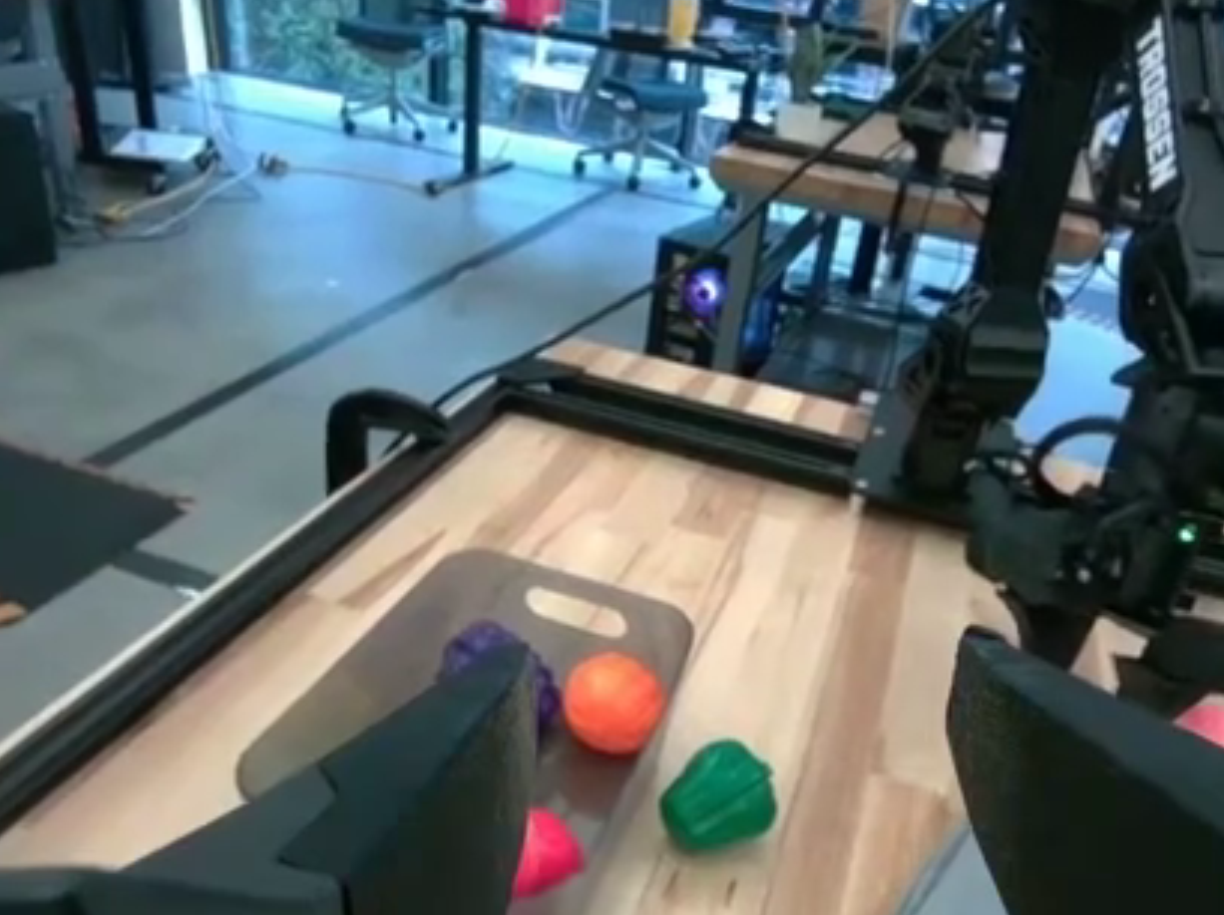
| breadth of the dark green toy pepper | 2 inches. |
